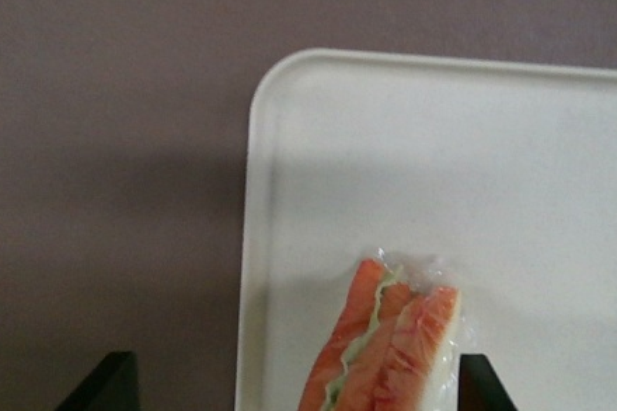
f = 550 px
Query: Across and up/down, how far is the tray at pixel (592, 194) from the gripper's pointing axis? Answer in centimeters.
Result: 13.2 cm right, 3.2 cm up
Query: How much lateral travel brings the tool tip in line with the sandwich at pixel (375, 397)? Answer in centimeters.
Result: 2.4 cm right
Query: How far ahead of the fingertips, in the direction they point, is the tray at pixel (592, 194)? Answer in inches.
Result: ~4.0 in
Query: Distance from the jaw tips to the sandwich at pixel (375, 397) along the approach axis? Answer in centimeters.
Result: ~3.2 cm
